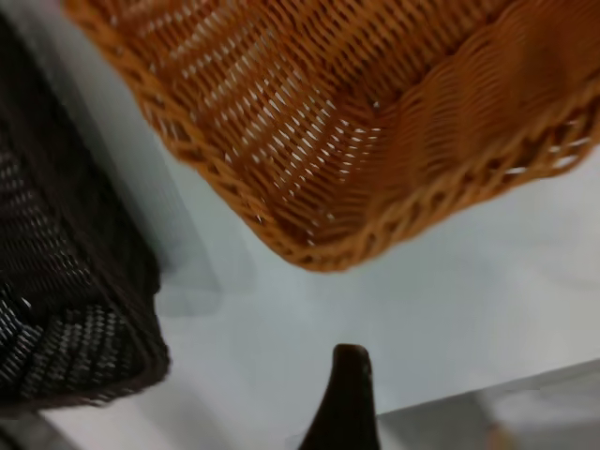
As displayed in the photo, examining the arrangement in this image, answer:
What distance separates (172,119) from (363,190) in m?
0.093

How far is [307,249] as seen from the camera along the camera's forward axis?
26.1cm

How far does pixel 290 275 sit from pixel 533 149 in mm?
235

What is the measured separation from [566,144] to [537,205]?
0.345ft

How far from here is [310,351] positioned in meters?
0.441

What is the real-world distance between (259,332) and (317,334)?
5.9cm

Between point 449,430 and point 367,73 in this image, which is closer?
point 367,73

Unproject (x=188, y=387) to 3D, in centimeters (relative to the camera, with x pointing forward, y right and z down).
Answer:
(56.9, -10.5, 15.7)

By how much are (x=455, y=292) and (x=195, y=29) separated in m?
0.205

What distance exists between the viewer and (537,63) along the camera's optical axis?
0.715 ft

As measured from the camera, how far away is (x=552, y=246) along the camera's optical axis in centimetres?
29.2

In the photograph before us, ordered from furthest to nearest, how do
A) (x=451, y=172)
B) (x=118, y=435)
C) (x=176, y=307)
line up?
(x=118, y=435) → (x=176, y=307) → (x=451, y=172)

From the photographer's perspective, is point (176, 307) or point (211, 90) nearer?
point (211, 90)

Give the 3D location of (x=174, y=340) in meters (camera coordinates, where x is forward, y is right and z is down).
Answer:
(0.534, -0.112, 0.103)

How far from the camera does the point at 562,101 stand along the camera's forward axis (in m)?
0.187

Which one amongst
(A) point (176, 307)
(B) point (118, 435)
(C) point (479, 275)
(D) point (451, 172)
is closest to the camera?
(D) point (451, 172)

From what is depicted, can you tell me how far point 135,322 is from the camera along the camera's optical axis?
39.1cm

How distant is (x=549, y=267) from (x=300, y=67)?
0.166 meters

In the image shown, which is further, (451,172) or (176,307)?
(176,307)

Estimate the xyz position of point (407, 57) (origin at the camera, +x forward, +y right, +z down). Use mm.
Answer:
(276, 54, -83)

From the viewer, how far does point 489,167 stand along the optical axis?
0.204m

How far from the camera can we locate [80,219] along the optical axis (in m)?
0.349

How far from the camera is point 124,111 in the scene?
397 millimetres
